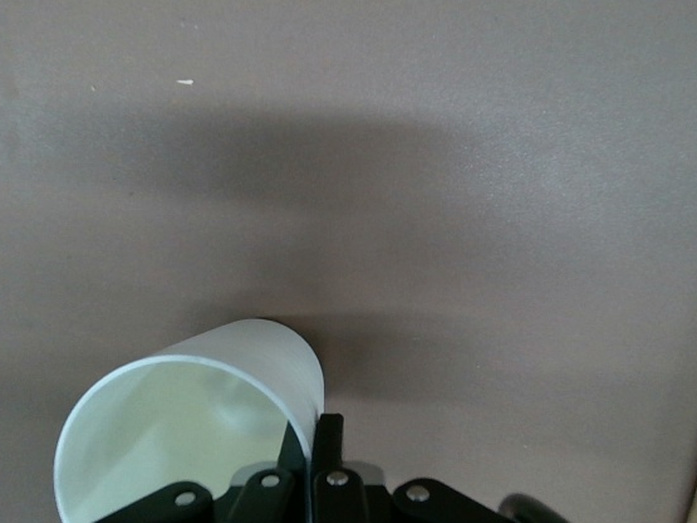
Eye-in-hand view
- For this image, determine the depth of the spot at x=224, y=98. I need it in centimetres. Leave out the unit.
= 18.7
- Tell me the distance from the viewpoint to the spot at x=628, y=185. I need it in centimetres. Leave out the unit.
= 17.7
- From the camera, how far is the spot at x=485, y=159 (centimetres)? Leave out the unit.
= 18.1
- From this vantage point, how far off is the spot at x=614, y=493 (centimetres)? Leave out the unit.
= 20.2
